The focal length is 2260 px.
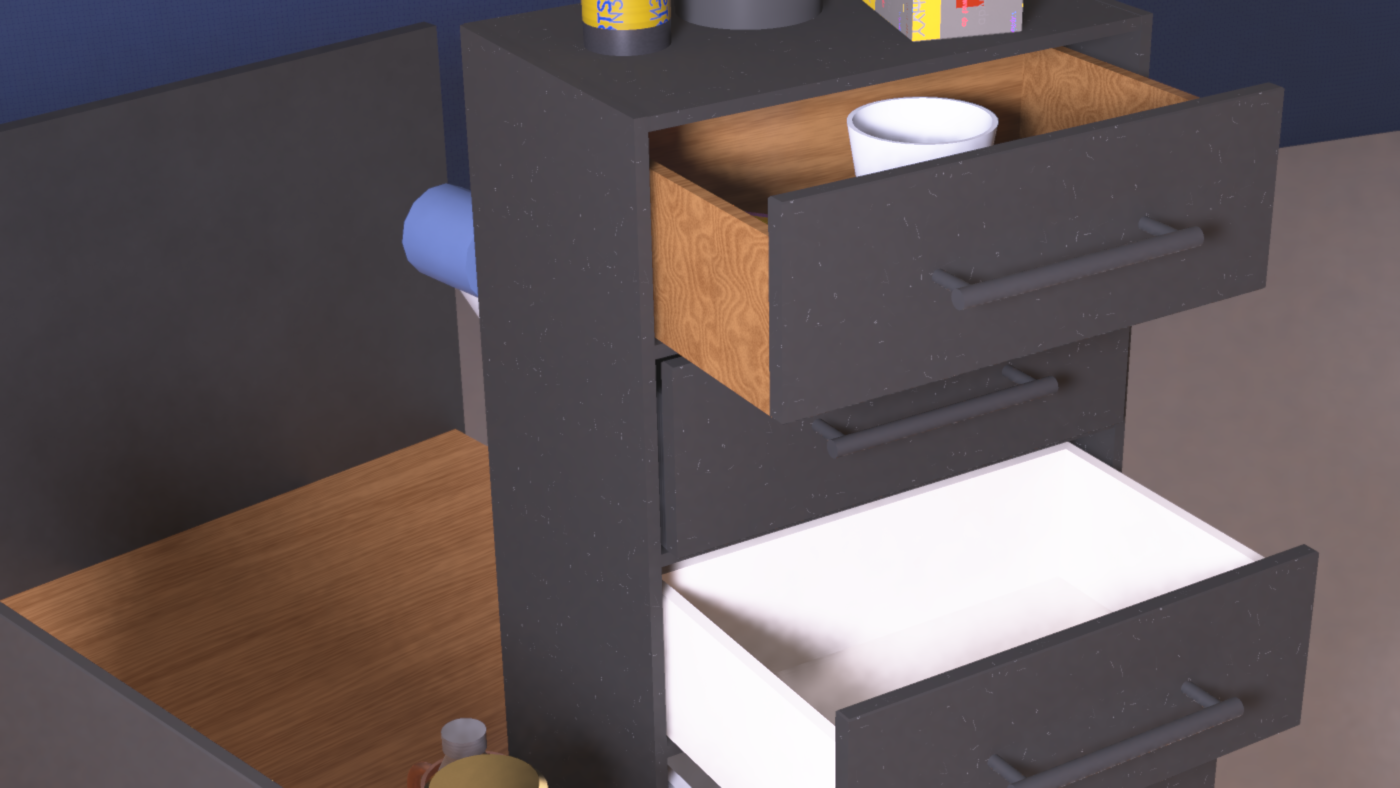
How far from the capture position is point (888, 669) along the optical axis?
4.571ft

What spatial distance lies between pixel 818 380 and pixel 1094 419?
0.329 m

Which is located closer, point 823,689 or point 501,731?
point 823,689

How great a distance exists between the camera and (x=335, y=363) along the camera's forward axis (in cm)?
219.4

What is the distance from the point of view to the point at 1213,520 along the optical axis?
12.585 ft

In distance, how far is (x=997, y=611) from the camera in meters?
1.453

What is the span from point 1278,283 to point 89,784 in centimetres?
399.6

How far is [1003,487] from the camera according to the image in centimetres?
143.6

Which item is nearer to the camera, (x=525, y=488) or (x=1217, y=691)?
(x=1217, y=691)

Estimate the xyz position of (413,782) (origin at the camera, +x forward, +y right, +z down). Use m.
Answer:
(1.668, -0.212, 0.287)

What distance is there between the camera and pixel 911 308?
44.84 inches

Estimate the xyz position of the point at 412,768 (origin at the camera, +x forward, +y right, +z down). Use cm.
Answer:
(166.2, -21.2, 27.6)

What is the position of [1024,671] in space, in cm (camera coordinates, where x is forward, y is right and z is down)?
(119.0, 17.1, 14.6)

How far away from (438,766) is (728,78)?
64.1 centimetres

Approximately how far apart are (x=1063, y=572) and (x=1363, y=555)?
2.393 m

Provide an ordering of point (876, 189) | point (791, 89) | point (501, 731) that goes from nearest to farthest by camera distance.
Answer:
point (876, 189) < point (791, 89) < point (501, 731)

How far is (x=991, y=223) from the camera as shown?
3.760ft

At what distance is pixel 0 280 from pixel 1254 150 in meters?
1.141

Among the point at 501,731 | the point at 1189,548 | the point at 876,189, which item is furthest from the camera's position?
the point at 501,731

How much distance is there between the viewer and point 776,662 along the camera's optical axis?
138.9 centimetres

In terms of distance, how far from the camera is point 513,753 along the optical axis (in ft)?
5.022

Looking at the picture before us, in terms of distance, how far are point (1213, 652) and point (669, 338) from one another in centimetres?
35.5

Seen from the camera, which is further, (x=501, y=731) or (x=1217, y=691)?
(x=501, y=731)
